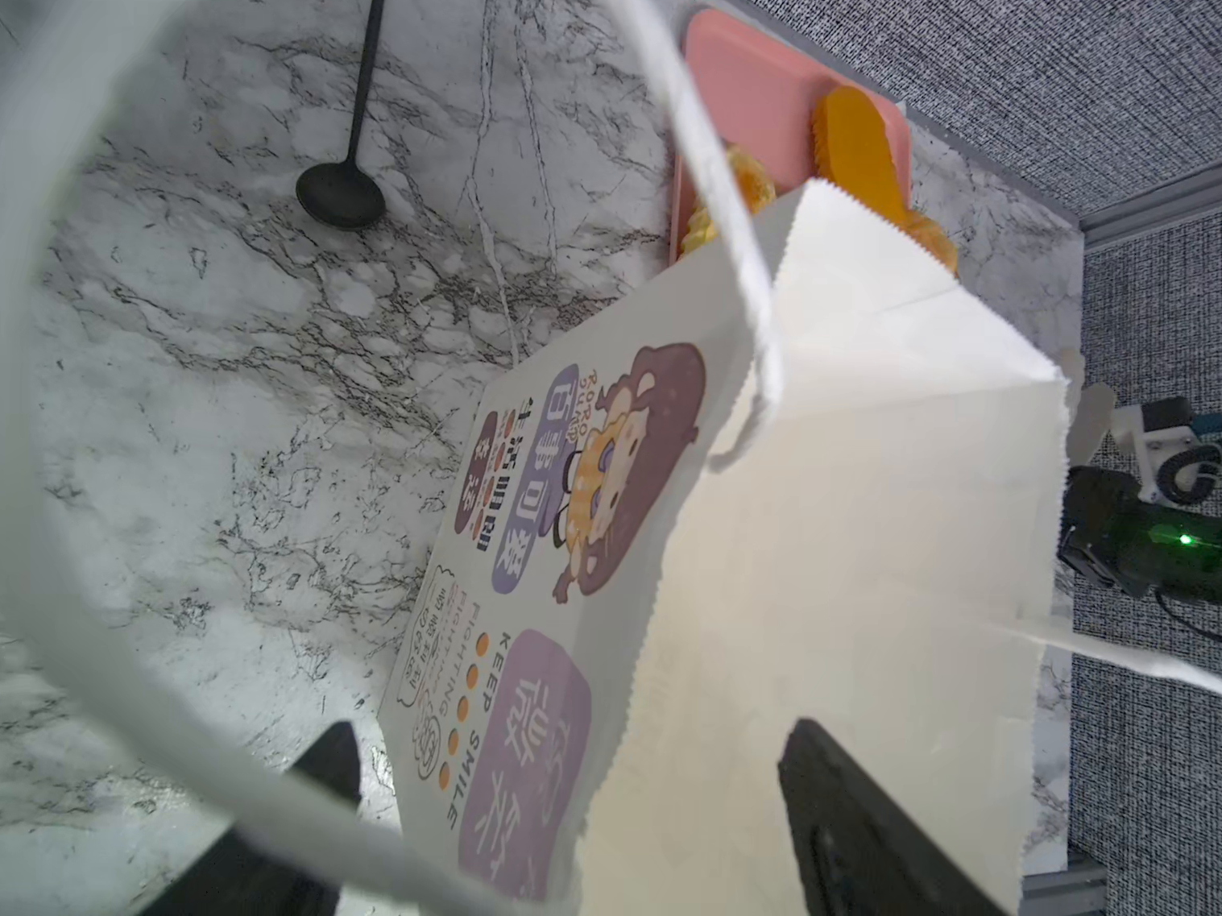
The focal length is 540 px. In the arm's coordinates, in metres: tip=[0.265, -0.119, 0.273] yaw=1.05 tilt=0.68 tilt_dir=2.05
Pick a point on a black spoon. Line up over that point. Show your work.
Black spoon: at (339, 196)
Where the gripper would land: (389, 570)
Offset right in the picture ≈ -0.036 m
Offset up in the picture ≈ 0.211 m
Picture right, in the arm's axes = (cos(yaw), sin(yaw)) = (cos(1.05), sin(1.05)) = (0.498, 0.867)
Picture up, in the arm's axes = (-sin(yaw), cos(yaw)) = (-0.867, 0.498)
Move = offset right * picture right + offset up * picture up = -0.036 * (0.498, 0.867) + 0.211 * (-0.867, 0.498) = (-0.201, 0.074) m
New position = tip + move = (0.265, -0.119) + (-0.201, 0.074) = (0.064, -0.045) m
Length of the move = sqrt((-0.201)^2 + 0.074^2) = 0.214 m
Lined up to begin with (within 0.02 m)? 0.214 >= 0.02, so no
